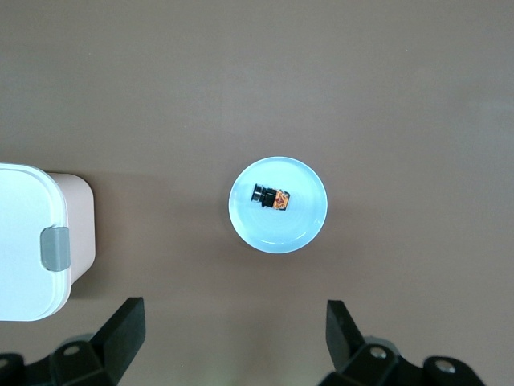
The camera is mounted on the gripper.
need to line the fingers up with the box lid at (34, 235), which way, left or right? Answer: left
Can you see if the plate at (274, 231) is left of the fingertips? Answer: no
Estimate how much forward motion is left before the fingertips draw level with the box lid at (34, 235). In centimetres, please. Answer: about 27.9 cm
How much further along its pointing direction must the tool tip go to reach the level of the plate at (274, 231) in centimetres? Answer: about 43.7 cm
